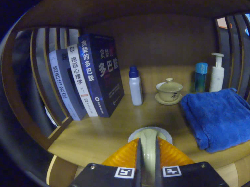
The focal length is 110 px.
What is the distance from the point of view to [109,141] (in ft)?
0.720

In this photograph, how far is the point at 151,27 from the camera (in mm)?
300

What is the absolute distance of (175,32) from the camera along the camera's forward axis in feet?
0.942

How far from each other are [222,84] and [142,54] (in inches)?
12.38

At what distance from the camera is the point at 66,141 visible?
0.229 meters

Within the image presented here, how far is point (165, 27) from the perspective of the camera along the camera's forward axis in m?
0.287

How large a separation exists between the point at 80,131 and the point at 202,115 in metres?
0.301

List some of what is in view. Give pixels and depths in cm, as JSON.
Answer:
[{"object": "desk", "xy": [92, 133], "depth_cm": 25.3}, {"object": "white pump bottle", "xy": [217, 74], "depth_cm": 24.3}, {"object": "saucer", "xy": [165, 103], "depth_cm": 30.4}, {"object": "blue cap", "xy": [133, 72], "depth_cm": 30.6}]

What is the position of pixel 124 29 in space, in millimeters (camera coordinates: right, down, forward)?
(-18, -262, 326)

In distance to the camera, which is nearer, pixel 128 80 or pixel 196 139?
pixel 196 139

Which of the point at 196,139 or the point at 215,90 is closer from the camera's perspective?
the point at 196,139

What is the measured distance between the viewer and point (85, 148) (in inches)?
8.06

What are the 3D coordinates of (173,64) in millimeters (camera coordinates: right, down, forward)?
(166, -121, 346)

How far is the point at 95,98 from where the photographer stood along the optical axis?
0.941 feet

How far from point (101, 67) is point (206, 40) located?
0.375 metres

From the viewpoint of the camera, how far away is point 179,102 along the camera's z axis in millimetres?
309

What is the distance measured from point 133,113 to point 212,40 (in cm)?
41.7

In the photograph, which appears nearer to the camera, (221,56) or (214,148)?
(214,148)
